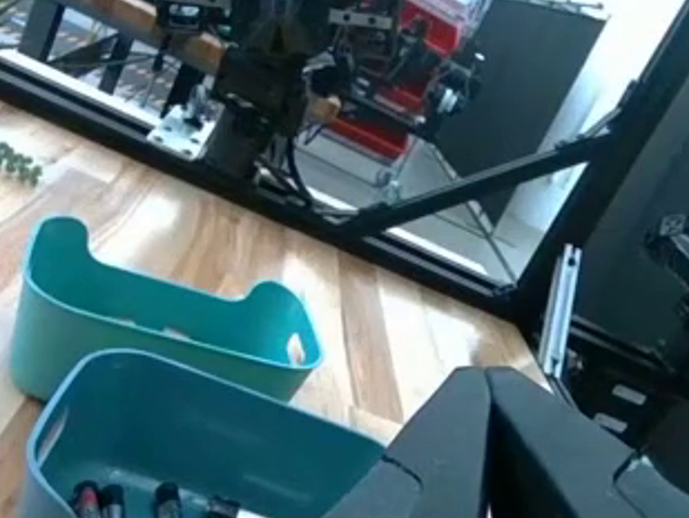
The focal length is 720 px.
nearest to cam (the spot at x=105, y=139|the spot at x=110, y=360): spot at x=110, y=360
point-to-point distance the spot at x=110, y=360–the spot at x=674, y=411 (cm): 77.3
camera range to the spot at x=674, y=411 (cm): 87.3
